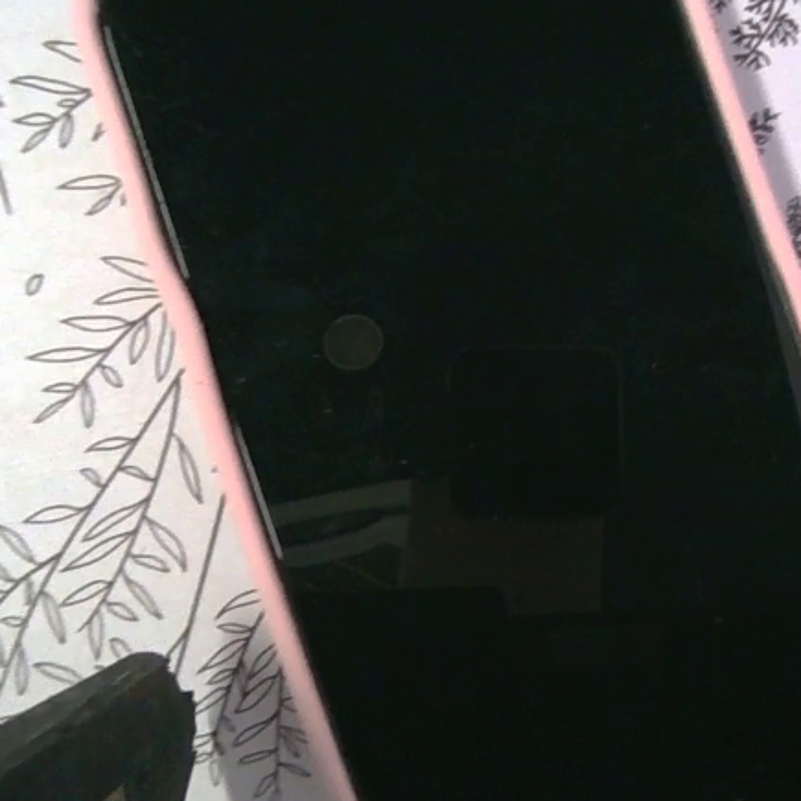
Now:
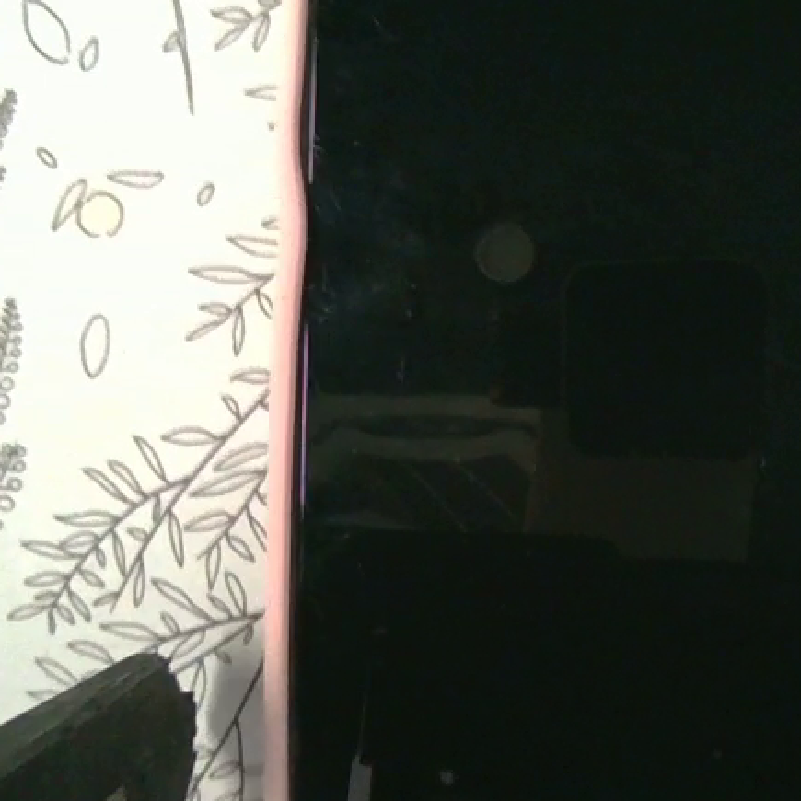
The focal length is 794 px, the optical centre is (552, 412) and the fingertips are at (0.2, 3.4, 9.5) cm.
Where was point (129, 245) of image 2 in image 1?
out of view
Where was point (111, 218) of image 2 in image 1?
out of view
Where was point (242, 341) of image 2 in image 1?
[92, 413]
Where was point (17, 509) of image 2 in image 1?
out of view
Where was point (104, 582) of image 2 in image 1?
out of view
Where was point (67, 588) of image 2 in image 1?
out of view
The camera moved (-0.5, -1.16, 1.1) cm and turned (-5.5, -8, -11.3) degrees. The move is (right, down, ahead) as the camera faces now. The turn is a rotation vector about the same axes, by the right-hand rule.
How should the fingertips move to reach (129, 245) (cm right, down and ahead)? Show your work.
Match in image 1: out of view, so can't triangulate
Estimated depth ~ 9.9 cm
Right of the camera = (x - centre x) * depth / focal length = (129 - 552) * 9.9 / 794 = -5.3 cm
Down from the camera = (y - centre y) * depth / focal length = (245 - 412) * 9.9 / 794 = -2.1 cm
Offset = (right, down, depth) - fingertips = (-5.3, -2.1, 9.9) - (0.2, 3.4, 9.5) = (-5.5, -5.5, 0.4) cm
Between the fingers? no
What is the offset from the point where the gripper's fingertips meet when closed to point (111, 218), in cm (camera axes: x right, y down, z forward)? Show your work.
Match in image 1: out of view, so can't triangulate
Estimated depth ~ 9.9 cm
Right of the camera = (x - centre x) * depth / focal length = (111 - 552) * 9.9 / 794 = -5.5 cm
Down from the camera = (y - centre y) * depth / focal length = (218 - 412) * 9.9 / 794 = -2.4 cm
Offset = (right, down, depth) - fingertips = (-5.5, -2.4, 9.9) - (0.2, 3.4, 9.5) = (-5.7, -5.8, 0.4) cm
Between the fingers? no
